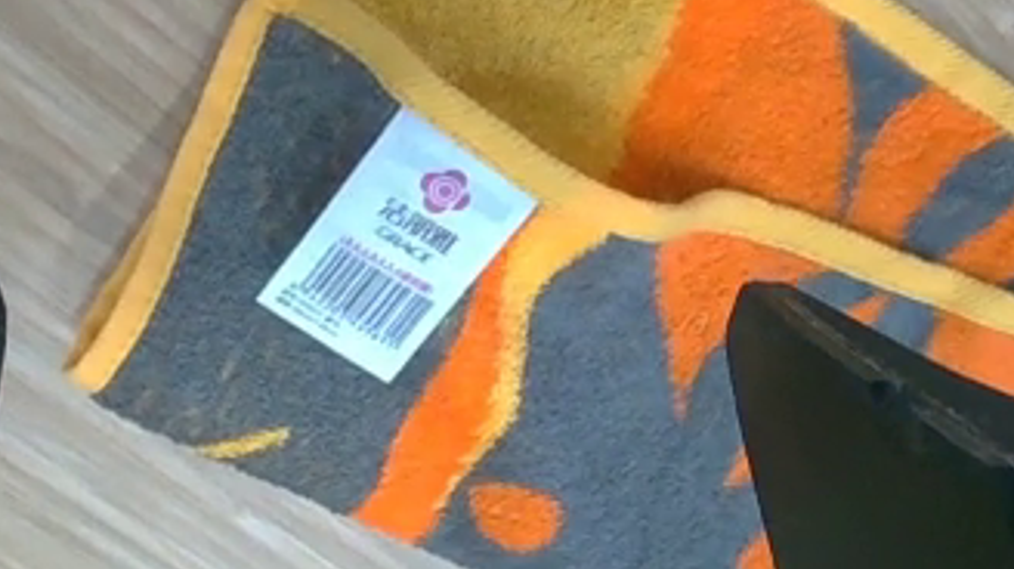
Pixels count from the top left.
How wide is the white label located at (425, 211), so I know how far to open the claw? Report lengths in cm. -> 3.0cm
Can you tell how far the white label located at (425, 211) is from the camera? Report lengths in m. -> 0.222m
